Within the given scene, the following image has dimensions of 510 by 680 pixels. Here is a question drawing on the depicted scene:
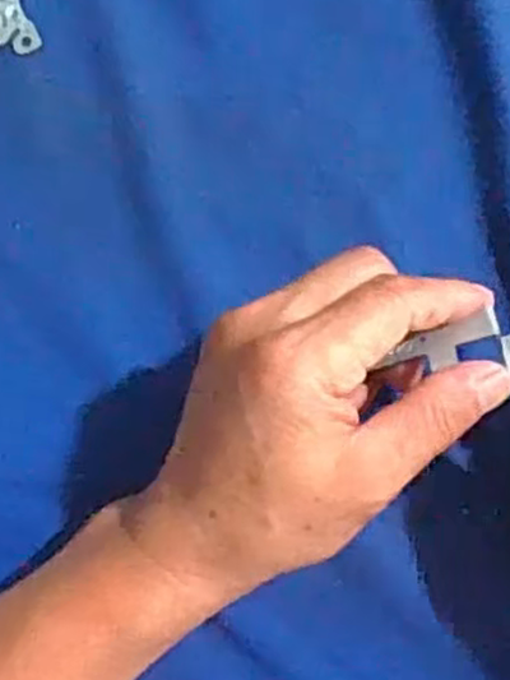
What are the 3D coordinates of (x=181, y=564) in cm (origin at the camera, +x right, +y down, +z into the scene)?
(-2.4, 7.4, 29.2)

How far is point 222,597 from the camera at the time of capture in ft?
0.970

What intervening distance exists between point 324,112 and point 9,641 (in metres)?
0.233

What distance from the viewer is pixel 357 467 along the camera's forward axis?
0.931ft

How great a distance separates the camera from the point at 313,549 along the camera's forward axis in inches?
11.35

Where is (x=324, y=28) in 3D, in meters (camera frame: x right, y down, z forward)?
(0.029, -0.122, 0.386)

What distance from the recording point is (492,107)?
0.370 meters

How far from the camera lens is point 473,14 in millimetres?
377

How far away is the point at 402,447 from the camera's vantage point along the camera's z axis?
11.35 inches

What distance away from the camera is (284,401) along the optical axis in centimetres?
27.3

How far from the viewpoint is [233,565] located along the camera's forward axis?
0.956ft

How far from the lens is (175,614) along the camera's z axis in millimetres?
296

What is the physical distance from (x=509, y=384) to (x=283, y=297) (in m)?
0.081

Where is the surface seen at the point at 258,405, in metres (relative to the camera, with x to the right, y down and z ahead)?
(0.001, 0.020, 0.275)
